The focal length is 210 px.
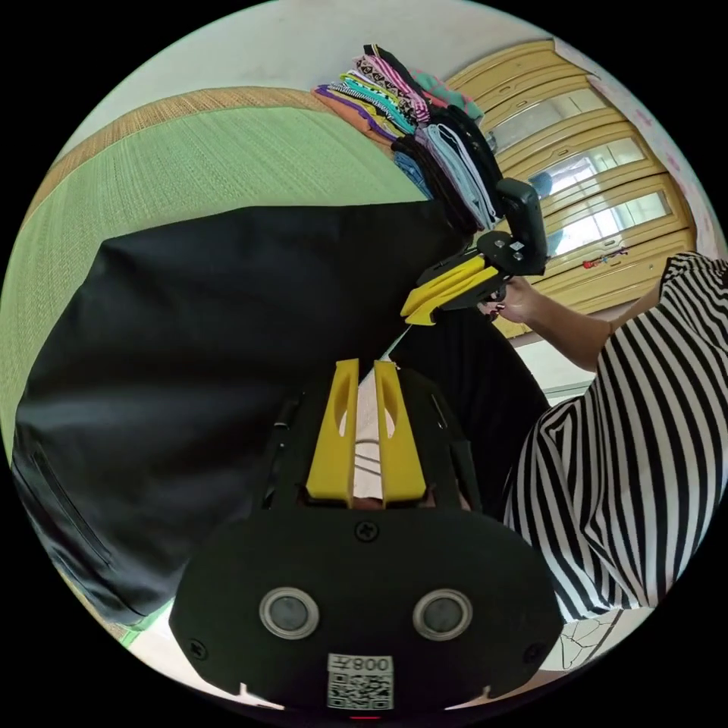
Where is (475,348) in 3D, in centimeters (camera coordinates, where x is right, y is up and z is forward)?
(18.3, 3.9, 34.1)

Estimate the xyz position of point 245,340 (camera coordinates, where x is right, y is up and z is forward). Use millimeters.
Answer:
(-118, 30, 181)

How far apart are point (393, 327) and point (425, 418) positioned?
0.200 metres

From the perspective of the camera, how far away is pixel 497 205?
0.464m

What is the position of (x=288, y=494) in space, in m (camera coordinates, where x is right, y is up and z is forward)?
(-0.026, -0.040, 0.059)

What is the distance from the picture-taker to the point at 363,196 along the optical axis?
0.341m

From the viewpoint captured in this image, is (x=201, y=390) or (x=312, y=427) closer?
(x=312, y=427)

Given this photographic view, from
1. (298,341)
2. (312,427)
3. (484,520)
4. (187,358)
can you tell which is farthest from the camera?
(298,341)

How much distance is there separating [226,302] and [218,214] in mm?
107

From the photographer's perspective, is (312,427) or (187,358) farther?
(187,358)

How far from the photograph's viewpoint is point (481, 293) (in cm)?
17.2

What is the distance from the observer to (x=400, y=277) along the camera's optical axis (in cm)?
30.2

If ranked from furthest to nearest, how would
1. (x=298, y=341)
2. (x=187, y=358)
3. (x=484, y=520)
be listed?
(x=298, y=341)
(x=187, y=358)
(x=484, y=520)

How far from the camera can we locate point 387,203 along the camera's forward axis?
1.143ft

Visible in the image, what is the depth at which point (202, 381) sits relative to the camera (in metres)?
0.155

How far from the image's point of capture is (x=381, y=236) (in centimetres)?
31.0

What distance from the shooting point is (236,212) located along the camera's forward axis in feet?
0.567

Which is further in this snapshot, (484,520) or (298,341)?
(298,341)

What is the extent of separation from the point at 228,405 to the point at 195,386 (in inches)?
1.41

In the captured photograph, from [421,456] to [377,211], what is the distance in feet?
1.336

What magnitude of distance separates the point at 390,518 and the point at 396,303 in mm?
271

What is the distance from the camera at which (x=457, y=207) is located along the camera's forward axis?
511 mm

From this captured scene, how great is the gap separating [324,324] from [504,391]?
0.291 metres
